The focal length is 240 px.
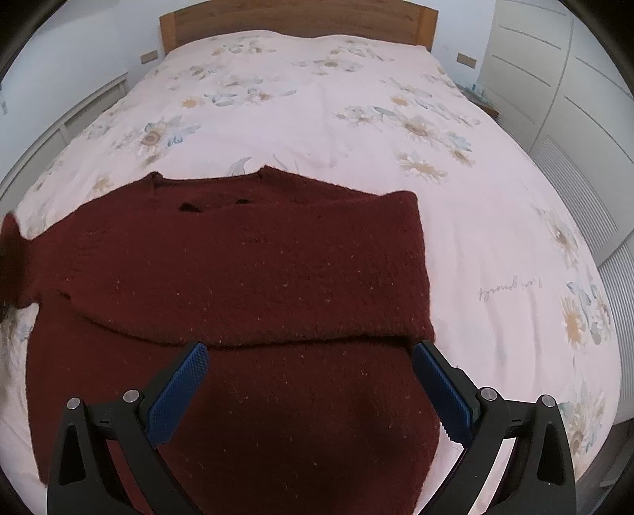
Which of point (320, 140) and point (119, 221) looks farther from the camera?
point (320, 140)

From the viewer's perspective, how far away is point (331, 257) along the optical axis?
224mm

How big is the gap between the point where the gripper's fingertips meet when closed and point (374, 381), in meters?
0.082

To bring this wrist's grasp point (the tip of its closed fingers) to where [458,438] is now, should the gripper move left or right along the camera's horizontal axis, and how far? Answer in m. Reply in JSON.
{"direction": "right", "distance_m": 0.050}

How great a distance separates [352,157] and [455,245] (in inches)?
7.44

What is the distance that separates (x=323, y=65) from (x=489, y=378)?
103.2 cm

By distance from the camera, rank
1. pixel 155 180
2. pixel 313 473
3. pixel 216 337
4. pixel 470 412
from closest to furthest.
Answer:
pixel 470 412
pixel 313 473
pixel 216 337
pixel 155 180

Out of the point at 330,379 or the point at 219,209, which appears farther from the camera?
the point at 219,209

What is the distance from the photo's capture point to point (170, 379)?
75 mm

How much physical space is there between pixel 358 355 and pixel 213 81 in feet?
2.952

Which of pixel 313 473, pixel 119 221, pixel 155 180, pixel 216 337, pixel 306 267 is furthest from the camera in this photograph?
pixel 155 180

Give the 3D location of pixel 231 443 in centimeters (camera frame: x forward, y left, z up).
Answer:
(14.5, 6.1, -13.1)

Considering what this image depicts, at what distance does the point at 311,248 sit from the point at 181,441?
209 mm

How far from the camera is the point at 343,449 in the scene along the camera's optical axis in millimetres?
147

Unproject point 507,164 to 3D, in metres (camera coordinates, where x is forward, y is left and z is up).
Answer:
(0.387, -0.443, 0.241)

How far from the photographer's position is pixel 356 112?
42.5cm

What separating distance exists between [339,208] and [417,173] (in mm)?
162

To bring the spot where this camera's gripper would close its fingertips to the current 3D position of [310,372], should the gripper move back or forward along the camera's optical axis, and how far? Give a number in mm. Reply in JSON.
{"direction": "forward", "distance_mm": 49}

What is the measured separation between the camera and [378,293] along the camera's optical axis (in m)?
0.202

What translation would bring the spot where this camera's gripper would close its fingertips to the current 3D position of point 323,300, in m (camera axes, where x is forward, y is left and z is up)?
(0.075, -0.008, 0.012)

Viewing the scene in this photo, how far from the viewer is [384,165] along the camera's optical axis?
322 mm

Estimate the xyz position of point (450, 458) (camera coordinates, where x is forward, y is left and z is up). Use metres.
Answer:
(0.140, -0.119, -0.162)

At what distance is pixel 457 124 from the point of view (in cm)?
46.8

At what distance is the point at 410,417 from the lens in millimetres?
156

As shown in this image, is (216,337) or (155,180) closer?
(216,337)

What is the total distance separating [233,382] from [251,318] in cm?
5.5

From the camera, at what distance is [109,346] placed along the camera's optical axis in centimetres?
17.2
